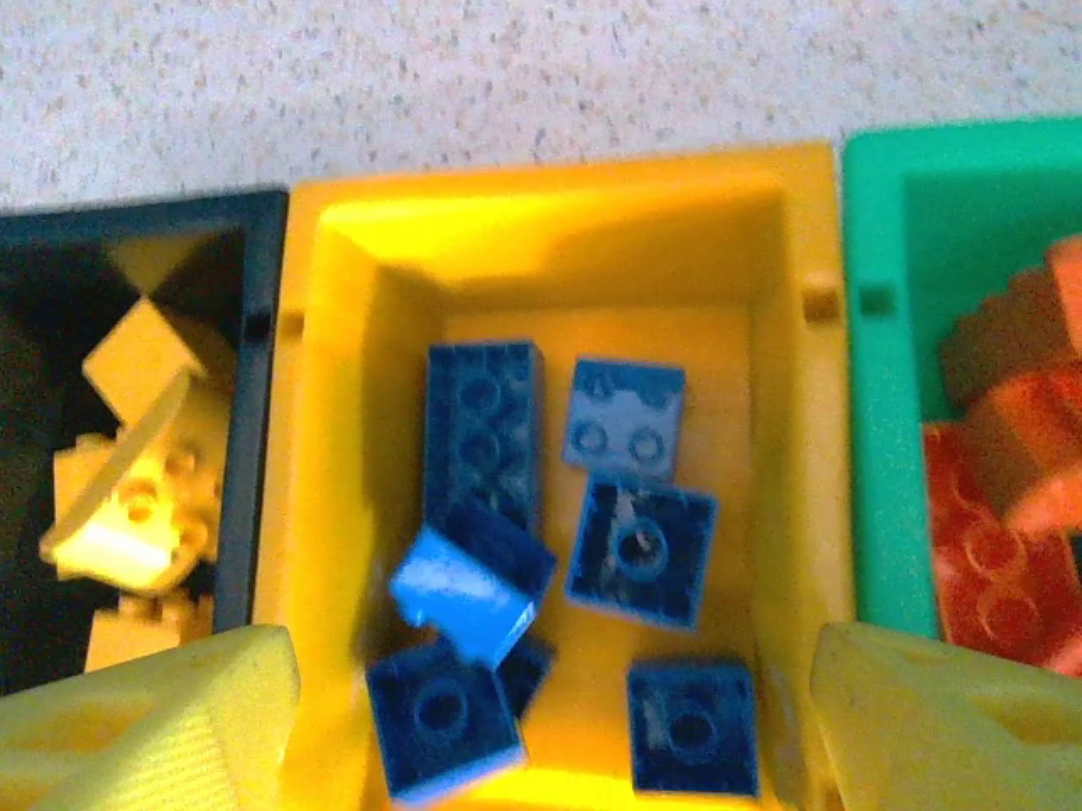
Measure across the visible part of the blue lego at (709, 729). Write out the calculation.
True size ≈ 3.1 cm
Endpoints: (631, 729), (754, 729)
Apparent size = 754 - 631 = 123 px
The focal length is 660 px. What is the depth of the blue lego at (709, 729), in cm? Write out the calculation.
Distance from the camera = focal length · true size / apparent size = 660 · 3.1 / 123 = 16.6 cm
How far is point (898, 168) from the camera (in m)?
0.125
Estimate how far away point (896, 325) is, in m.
0.121
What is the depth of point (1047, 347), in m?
0.138
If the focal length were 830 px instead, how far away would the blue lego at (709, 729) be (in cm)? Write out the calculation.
Distance from the camera = focal length · true size / apparent size = 830 · 3.1 / 123 = 20.9 cm
